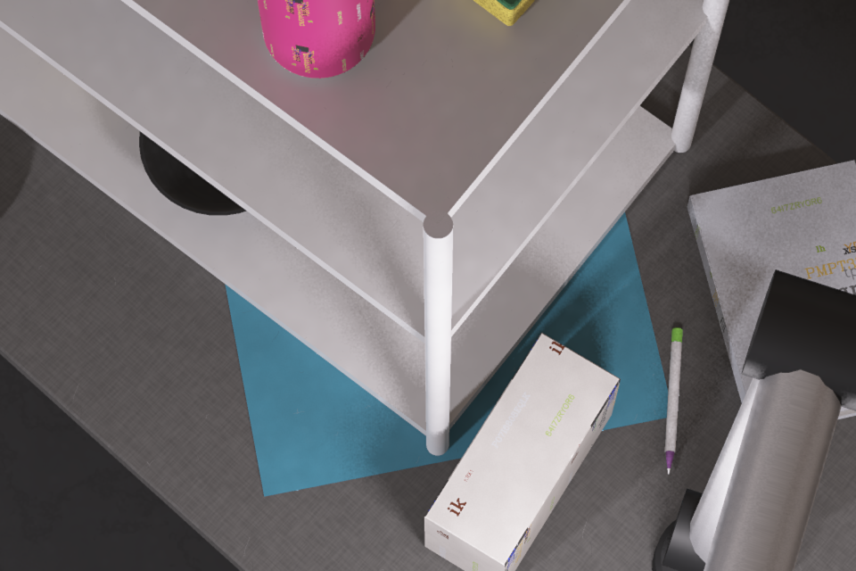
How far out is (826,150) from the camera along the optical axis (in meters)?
2.661

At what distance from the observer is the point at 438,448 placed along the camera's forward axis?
184.4 cm

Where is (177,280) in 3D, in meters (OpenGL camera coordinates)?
(-0.194, 0.004, -1.910)

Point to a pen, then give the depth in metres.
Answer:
[673,395], 1.871 metres

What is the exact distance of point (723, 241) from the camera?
1893 mm

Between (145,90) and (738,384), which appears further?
(738,384)

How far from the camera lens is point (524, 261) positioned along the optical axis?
1.898 meters

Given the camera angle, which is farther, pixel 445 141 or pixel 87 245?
pixel 87 245

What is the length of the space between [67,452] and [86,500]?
0.055 metres

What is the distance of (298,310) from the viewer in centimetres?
188.6

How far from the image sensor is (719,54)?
8.850 ft

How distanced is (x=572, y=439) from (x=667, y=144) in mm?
287

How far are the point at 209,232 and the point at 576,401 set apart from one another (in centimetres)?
33.0

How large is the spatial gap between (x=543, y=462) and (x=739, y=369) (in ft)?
0.636

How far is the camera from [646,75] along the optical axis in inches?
66.49

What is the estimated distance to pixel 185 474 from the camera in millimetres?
1861

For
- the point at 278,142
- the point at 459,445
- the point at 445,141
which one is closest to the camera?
the point at 445,141

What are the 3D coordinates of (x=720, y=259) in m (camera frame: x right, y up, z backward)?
(0.224, 0.020, -1.888)
